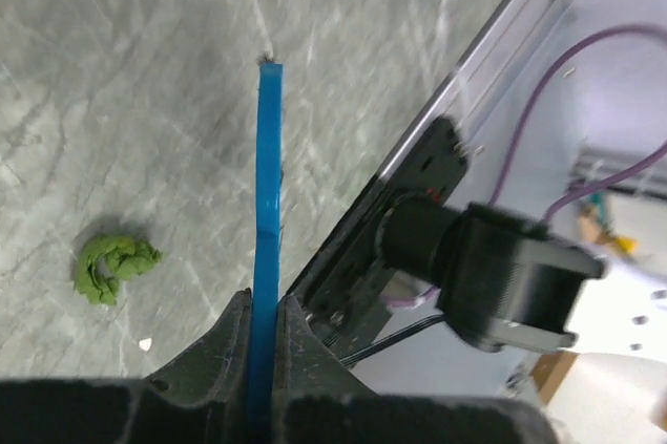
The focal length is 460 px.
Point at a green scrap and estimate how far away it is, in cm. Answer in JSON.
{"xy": [130, 255], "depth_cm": 23.9}
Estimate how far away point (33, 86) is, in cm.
20.2
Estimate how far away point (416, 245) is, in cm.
33.4
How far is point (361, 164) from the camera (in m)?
0.35
